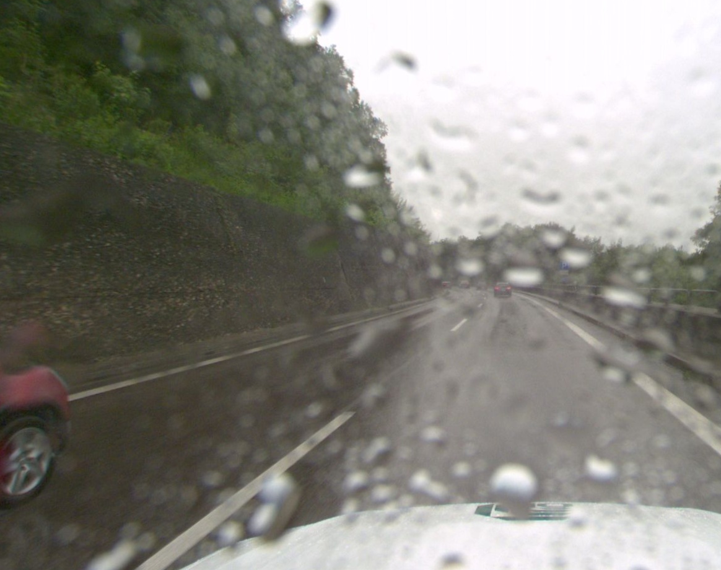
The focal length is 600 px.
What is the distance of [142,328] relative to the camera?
13.6 m

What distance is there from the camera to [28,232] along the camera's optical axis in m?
11.7

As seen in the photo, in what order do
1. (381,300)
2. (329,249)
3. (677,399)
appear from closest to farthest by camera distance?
1. (677,399)
2. (329,249)
3. (381,300)

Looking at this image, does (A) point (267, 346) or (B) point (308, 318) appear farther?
(B) point (308, 318)

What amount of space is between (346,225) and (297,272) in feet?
25.2

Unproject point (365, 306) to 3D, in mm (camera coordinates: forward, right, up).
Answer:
(31028, 465, -1097)

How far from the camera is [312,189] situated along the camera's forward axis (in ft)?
115

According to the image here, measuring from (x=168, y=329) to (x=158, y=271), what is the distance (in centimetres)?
137

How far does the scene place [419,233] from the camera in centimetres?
6724

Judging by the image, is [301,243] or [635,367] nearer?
[635,367]

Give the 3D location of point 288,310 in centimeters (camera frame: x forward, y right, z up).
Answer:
(2135, -216, -83)

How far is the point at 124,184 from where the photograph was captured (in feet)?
47.9

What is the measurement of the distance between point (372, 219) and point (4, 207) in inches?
1234

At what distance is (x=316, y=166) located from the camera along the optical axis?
133 ft

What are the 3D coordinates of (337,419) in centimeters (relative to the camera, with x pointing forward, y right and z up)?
(716, -19, -150)

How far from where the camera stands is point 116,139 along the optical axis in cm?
1872

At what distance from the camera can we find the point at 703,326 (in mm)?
10008

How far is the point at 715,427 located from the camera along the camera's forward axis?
5417 millimetres

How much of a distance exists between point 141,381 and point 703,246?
30.0 metres

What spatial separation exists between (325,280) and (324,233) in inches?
132

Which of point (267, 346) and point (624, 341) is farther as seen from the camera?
point (267, 346)

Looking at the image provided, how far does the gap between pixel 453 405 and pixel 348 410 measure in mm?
1258

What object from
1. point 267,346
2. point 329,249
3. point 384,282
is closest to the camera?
point 267,346
